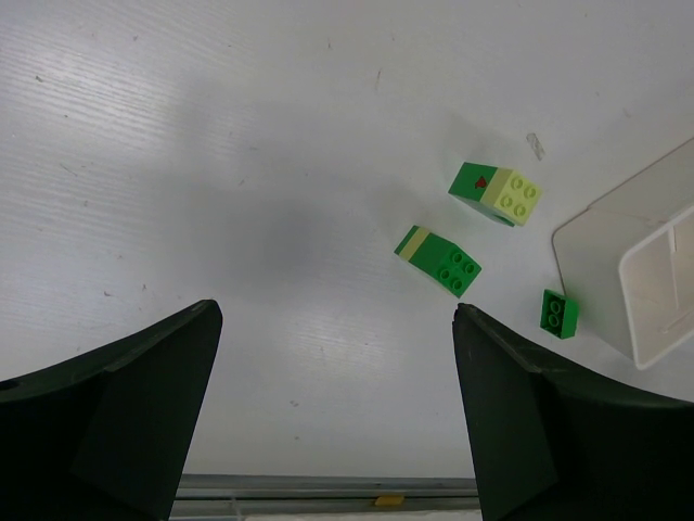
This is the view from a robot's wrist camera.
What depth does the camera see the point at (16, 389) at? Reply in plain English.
Seen from the camera, the point at (16, 389) lies at a depth of 7.3 cm.
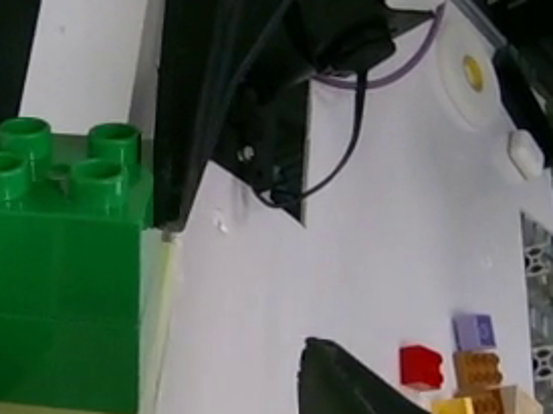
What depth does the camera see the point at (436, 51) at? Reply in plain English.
Seen from the camera, the point at (436, 51) lies at a depth of 90.3 cm.
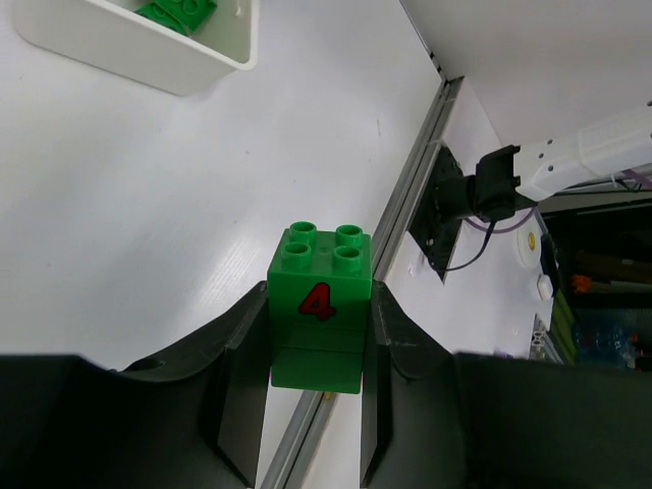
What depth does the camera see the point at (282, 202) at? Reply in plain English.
Seen from the camera, the point at (282, 202) lies at a depth of 42.1 cm.
